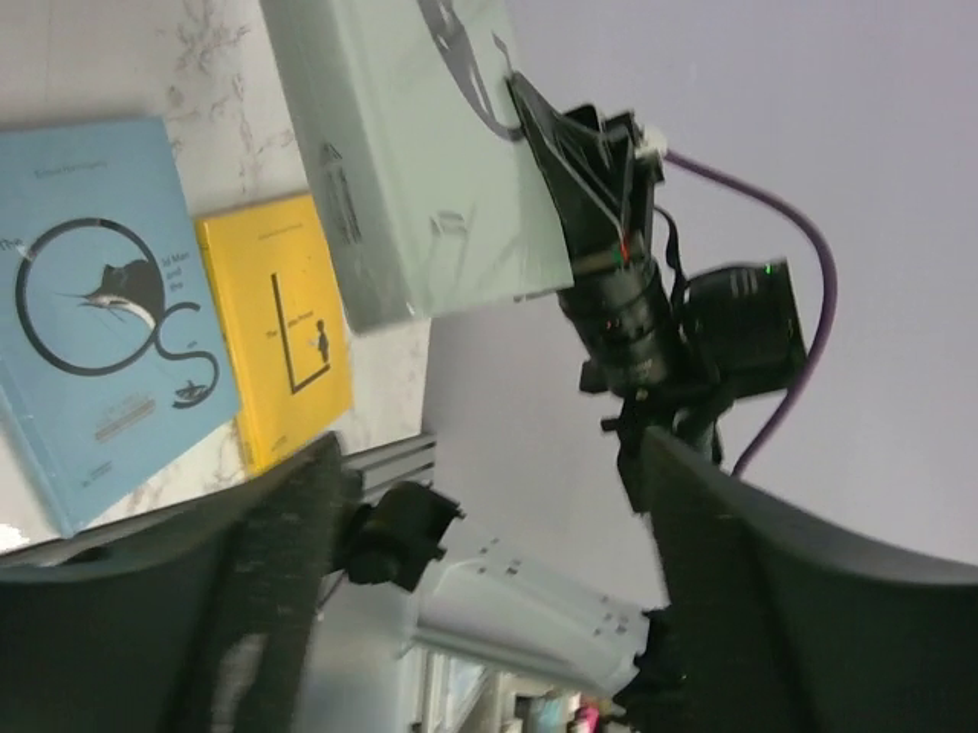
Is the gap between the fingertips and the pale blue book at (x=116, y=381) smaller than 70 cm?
yes
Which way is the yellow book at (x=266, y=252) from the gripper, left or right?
left
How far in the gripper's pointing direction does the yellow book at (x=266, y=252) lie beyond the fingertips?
29.0 cm
